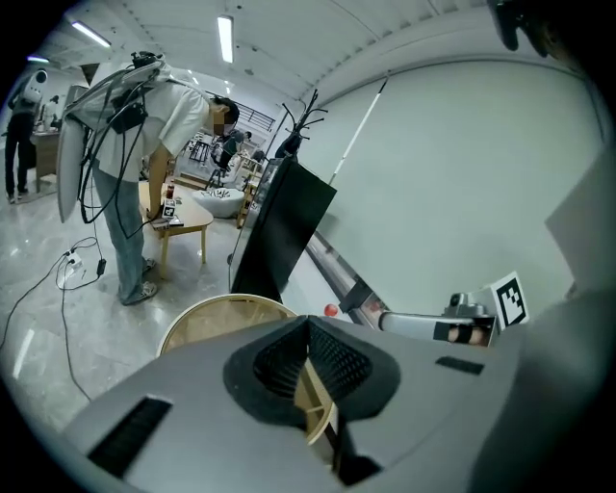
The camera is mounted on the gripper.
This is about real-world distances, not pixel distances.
As the crow flies, point x=380, y=209 to point x=198, y=166 is 500.3 centimeters.
The distance between the lens and point x=276, y=308 is 66.7 centimeters.
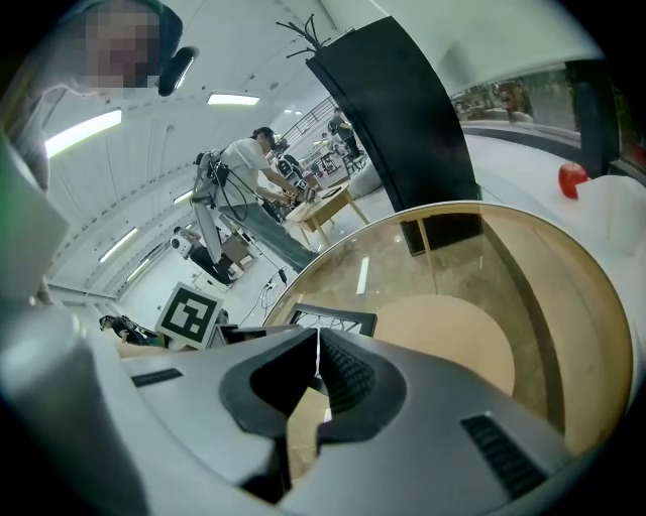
As the crow flies, point x=212, y=132 to point x=368, y=127 is 377.5 centimeters.
The distance between the lens and point x=368, y=127 is 46.1 centimeters.
